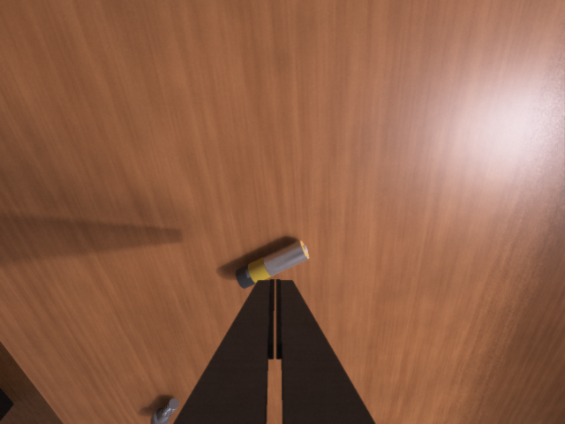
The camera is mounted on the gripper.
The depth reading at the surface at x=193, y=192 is 16.6 centimetres.
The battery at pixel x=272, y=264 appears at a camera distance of 17.5 centimetres.
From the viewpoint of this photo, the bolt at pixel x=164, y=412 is 24.4 centimetres away.
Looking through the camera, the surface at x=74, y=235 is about 17.6 centimetres away.
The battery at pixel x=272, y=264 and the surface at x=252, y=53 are 12.1 centimetres apart.
